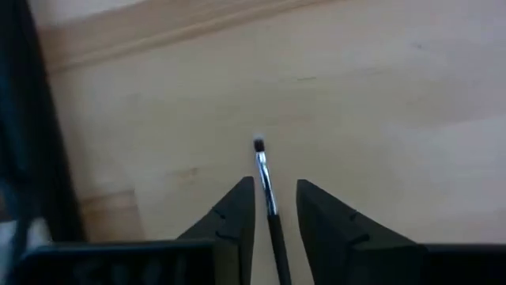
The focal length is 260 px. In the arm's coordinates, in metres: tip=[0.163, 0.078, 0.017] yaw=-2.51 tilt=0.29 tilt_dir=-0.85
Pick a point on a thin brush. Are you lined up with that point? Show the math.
Thin brush: pixel (269, 197)
Spot straight below the gripper: (276, 179)
Error right in the picture ≈ -0.004 m
Error up in the picture ≈ -0.009 m
Picture right, in the arm's axes = (cos(yaw), sin(yaw)) = (cos(-2.51), sin(-2.51)) = (-0.807, -0.590)
Picture up, in the arm's axes = (-sin(yaw), cos(yaw)) = (0.590, -0.807)
Move = error right × picture right + error up × picture up = -0.004 × (-0.807, -0.590) + (-0.009) × (0.590, -0.807) = (-0.002, 0.010) m
Goal = tip + move = (0.163, 0.078) + (-0.002, 0.010) = (0.161, 0.088) m
Distance to move = √((-0.002)² + 0.010²) = 0.010 m
Lined up (within 0.02 m)? 0.010 < 0.02, so yes
